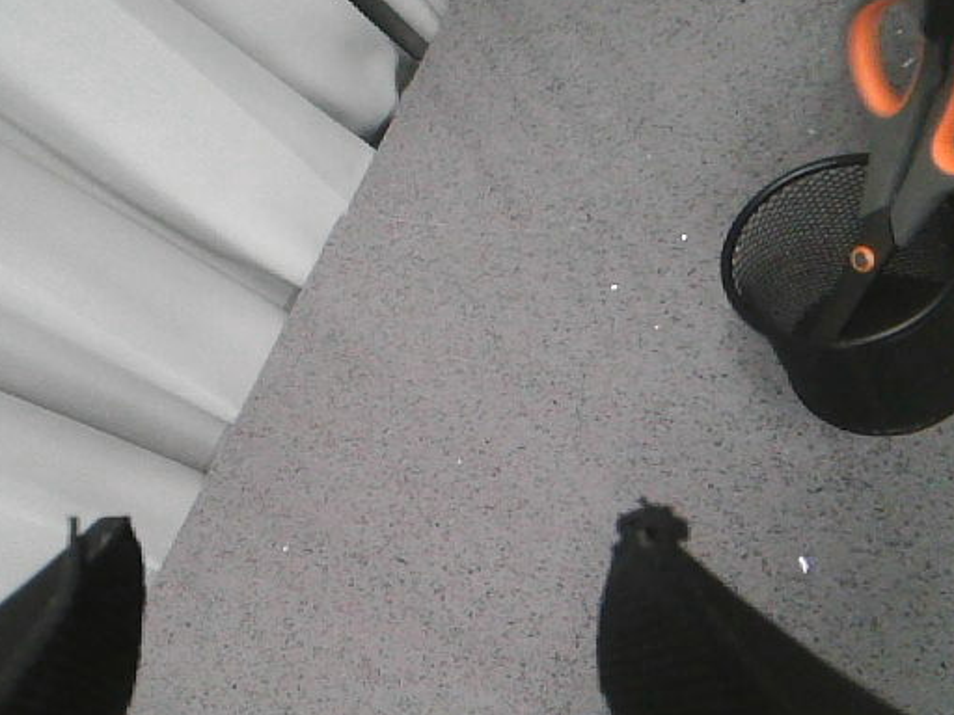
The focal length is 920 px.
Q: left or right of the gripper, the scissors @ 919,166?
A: right
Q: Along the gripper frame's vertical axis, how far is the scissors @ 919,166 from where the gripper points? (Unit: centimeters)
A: up 0.8
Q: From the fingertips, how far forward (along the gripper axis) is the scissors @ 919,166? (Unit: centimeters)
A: 23.6
